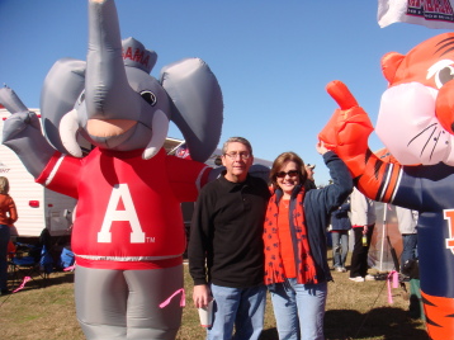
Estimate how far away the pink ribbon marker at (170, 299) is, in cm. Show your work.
Opposite edges: (159, 304), (185, 304)
Real size parallel to the image plane ≈ 17.9 cm
Size in pixels = 185 - 159 = 26 px
Focal length ≈ 490 px
Depth = focal length * real size / size in pixels = 490 * 17.9 / 26 = 337.3 cm
